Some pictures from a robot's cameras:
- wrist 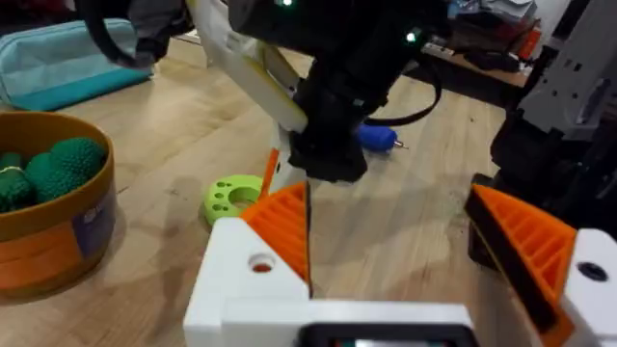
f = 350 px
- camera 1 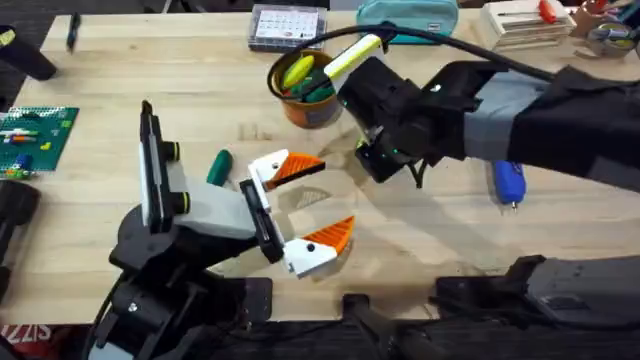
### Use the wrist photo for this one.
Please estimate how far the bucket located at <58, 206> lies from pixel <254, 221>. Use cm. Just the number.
18.8

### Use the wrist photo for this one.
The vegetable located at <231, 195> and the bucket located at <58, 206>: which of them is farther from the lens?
vegetable

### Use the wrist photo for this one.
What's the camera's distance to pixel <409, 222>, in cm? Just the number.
44.3

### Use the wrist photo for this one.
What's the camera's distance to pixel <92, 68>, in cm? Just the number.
52.5

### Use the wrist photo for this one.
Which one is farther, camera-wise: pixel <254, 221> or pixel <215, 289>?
pixel <254, 221>

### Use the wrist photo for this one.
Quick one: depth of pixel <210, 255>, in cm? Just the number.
10.9

